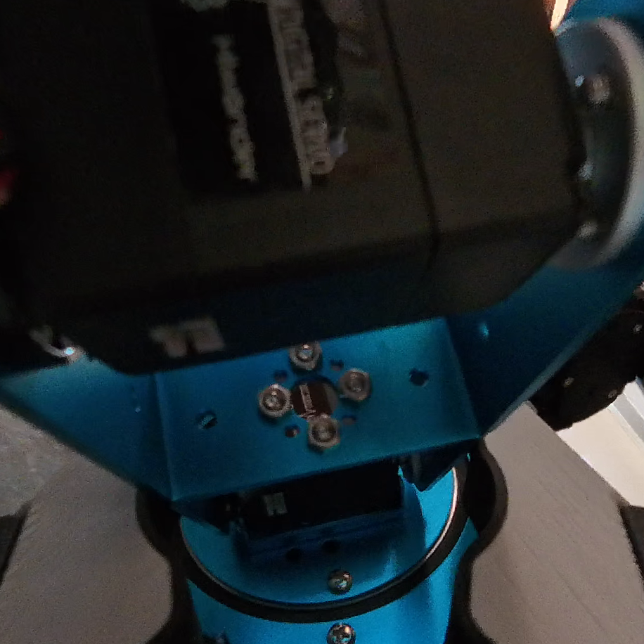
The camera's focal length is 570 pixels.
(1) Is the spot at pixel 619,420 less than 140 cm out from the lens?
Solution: no
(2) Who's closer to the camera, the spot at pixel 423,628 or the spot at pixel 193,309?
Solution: the spot at pixel 193,309
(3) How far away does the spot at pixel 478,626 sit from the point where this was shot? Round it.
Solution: about 6 cm
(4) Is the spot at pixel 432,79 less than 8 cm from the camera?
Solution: yes
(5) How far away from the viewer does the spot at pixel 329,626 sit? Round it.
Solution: about 11 cm
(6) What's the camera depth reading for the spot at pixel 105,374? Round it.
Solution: about 7 cm
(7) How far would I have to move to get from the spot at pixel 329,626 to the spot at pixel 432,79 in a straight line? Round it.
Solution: about 10 cm
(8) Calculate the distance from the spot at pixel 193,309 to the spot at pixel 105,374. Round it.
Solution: about 3 cm
